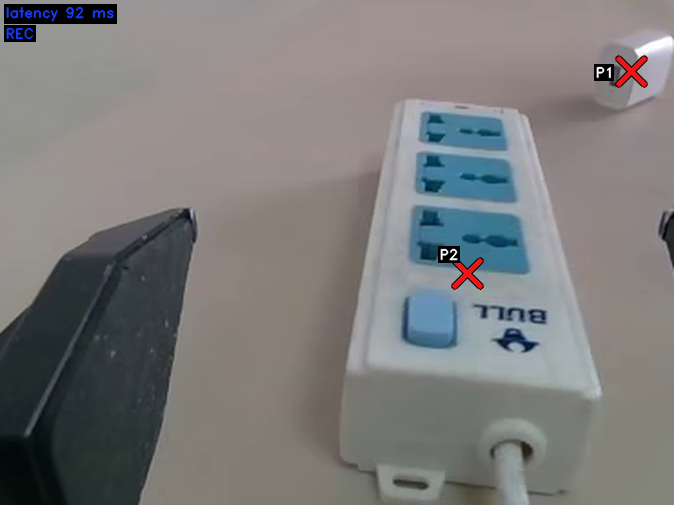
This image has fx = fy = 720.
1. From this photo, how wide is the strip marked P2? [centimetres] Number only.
5.5
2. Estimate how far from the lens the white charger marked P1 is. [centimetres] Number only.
39.4
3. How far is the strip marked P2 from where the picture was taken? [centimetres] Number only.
18.9
